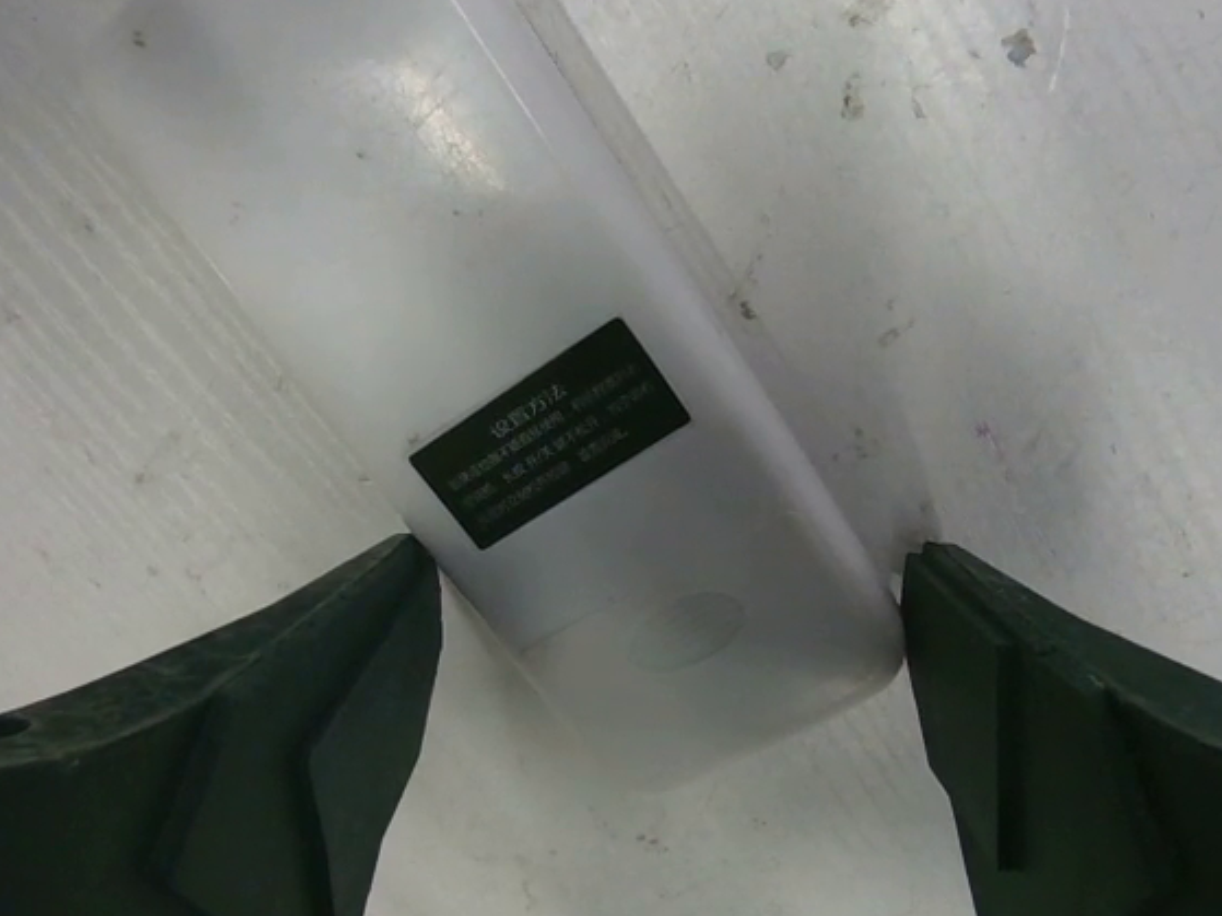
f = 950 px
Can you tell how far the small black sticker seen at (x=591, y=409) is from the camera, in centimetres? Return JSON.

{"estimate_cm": 12.7}

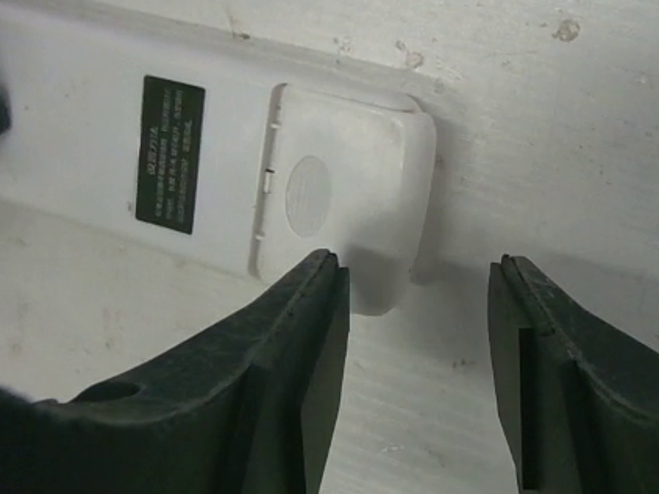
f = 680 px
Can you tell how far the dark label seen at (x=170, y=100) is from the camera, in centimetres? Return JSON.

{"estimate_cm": 16.2}

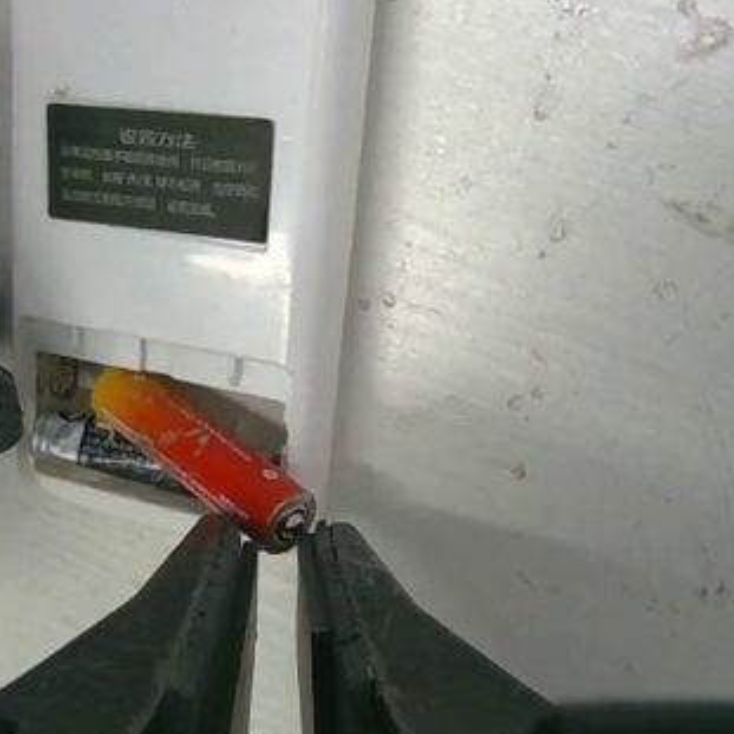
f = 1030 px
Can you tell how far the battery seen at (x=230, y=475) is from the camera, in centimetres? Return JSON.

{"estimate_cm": 15.0}

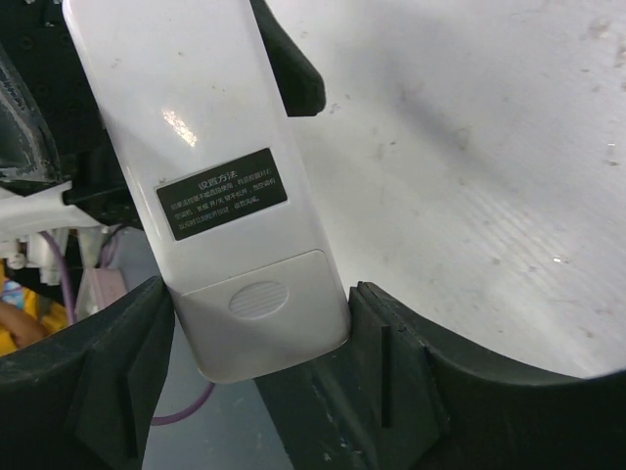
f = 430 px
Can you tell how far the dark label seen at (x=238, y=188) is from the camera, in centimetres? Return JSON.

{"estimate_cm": 12.6}

